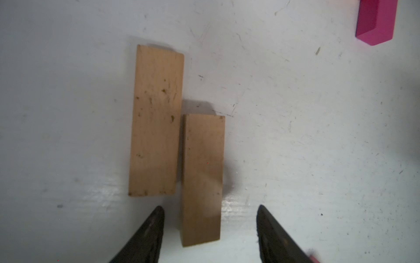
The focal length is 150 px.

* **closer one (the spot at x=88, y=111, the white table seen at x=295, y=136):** The spot at x=88, y=111.
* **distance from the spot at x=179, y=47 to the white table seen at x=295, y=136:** 0.113 metres.
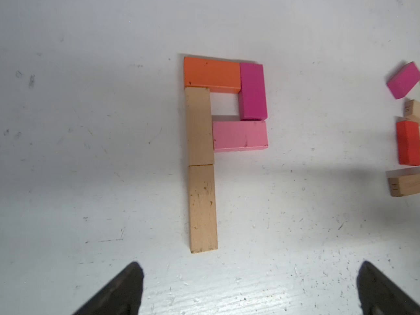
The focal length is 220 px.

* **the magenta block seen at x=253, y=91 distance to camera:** 0.237 metres.
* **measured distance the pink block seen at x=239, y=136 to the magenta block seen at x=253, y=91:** 0.051 metres.
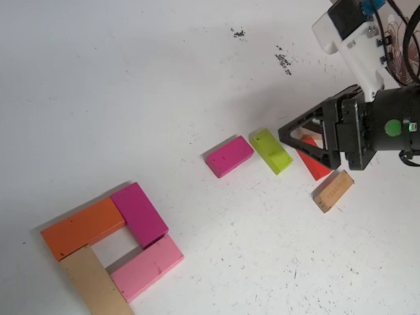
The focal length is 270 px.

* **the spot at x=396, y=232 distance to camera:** 0.365 metres.
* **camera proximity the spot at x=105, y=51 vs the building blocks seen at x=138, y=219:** The building blocks seen at x=138, y=219.
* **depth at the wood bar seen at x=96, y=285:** 0.258 metres.
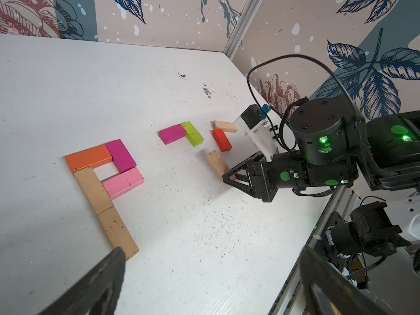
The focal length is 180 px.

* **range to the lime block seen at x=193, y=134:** 0.429 metres.
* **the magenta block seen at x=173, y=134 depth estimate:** 0.402 metres.
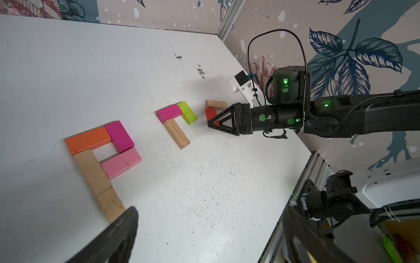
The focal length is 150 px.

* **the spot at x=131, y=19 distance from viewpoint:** 0.506 metres.
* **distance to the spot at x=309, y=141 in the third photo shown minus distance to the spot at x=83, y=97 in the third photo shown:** -0.072 metres.
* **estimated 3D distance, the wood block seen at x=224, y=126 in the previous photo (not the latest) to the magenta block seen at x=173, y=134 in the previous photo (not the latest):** 0.166 metres.
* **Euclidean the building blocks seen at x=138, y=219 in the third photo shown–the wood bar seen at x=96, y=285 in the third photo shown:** 0.063 metres.
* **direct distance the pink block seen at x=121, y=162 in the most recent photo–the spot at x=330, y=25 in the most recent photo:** 0.721 metres.
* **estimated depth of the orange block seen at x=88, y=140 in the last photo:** 0.261 metres.
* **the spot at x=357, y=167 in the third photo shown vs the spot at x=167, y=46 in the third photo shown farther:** The spot at x=167, y=46 in the third photo shown.
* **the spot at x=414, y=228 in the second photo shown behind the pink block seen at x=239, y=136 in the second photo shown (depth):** 0.041 metres.
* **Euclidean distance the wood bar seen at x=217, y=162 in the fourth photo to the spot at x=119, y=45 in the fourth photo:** 0.436 metres.
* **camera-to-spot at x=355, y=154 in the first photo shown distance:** 0.152 metres.
